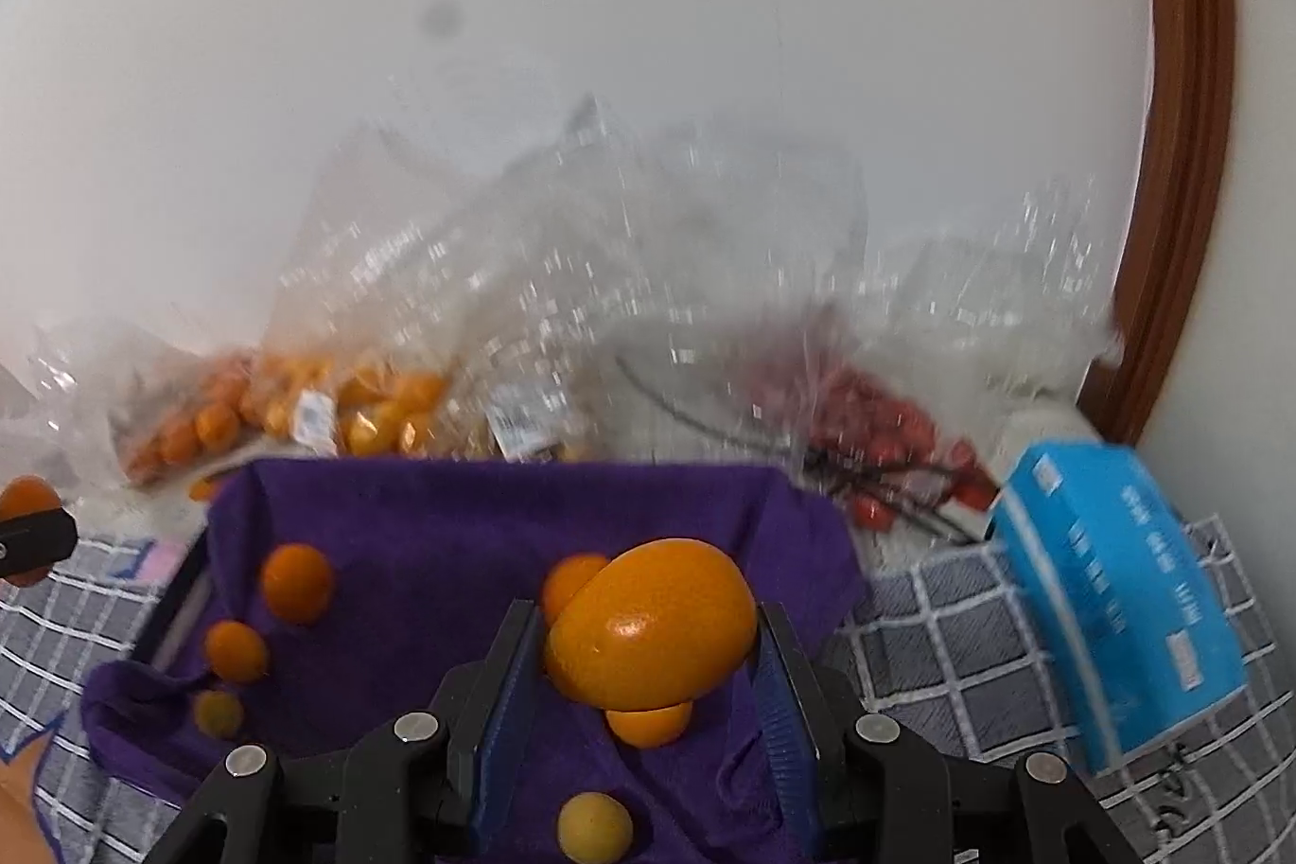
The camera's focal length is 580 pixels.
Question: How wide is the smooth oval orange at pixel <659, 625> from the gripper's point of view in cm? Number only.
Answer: 4.2

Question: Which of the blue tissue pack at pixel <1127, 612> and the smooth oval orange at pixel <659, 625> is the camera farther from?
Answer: blue tissue pack

